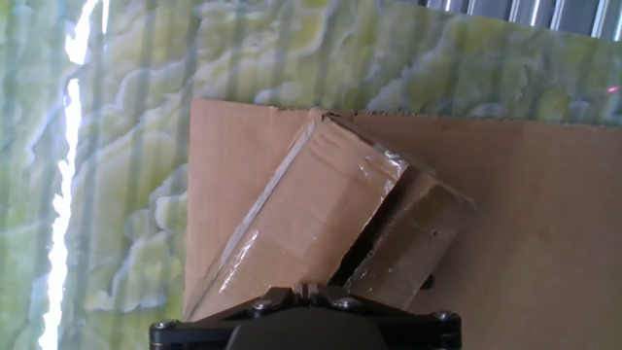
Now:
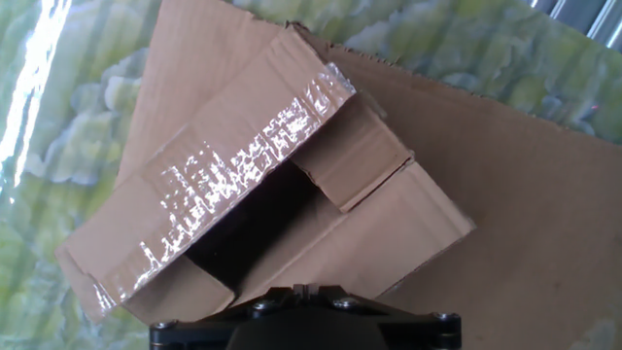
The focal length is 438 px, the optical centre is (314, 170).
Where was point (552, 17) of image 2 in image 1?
[554, 30]
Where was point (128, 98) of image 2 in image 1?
[178, 214]
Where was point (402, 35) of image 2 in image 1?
[418, 85]
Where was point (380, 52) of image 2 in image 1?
[402, 106]
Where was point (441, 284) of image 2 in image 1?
[527, 311]
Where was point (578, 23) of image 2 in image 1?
[581, 28]
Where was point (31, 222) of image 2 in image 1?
out of view
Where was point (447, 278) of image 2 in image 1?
[531, 304]
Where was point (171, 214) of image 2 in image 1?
hidden
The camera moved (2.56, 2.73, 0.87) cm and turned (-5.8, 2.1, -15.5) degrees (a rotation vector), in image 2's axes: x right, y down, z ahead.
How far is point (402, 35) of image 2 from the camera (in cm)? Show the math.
In image 1: (418, 85)
Lens distortion: small
With the camera's turn undone = (418, 85) rotated by (5.8, -2.1, 15.5) degrees = (429, 69)
Shift in y = 69 - 35 = 34 px
Pixels from centre = 69 - 170 = -101 px
Depth = (focal length * move down - pixels from centre * move ahead) / shift = (438 * 2.73 - (-101) * 0.87) / 34 = (1195.74 - (-87.87)) / 34 = 1283.61 / 34 = 37.8 cm
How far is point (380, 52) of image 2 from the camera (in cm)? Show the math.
In image 1: (402, 106)
Lens distortion: small
With the camera's turn undone = (402, 106) rotated by (5.8, -2.1, 15.5) degrees = (407, 85)
Shift in y = 85 - 52 = 33 px
Pixels from centre = 85 - 170 = -85 px
Depth = (focal length * move down - pixels from centre * move ahead) / shift = (438 * 2.73 - (-85) * 0.87) / 33 = (1195.74 - (-73.95)) / 33 = 1269.69 / 33 = 38.5 cm
